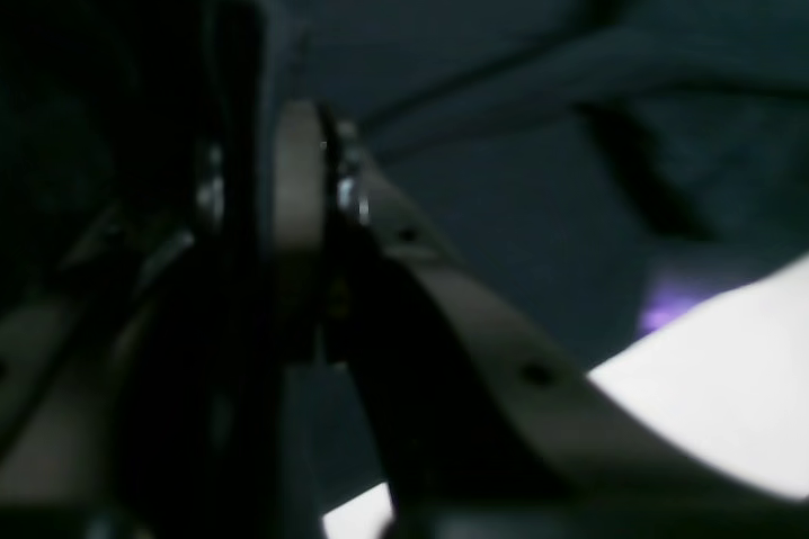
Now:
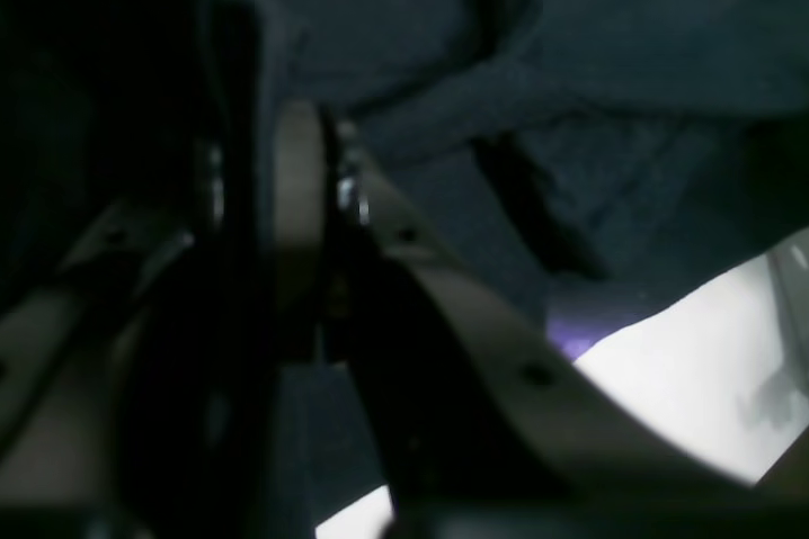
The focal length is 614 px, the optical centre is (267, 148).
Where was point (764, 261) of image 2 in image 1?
out of view
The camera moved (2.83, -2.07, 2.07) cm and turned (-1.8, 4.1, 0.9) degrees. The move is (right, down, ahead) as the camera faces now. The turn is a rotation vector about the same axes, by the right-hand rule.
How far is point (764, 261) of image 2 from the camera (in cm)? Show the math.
In image 1: out of view, so can't triangulate
Depth by eye ≈ 27.0 cm
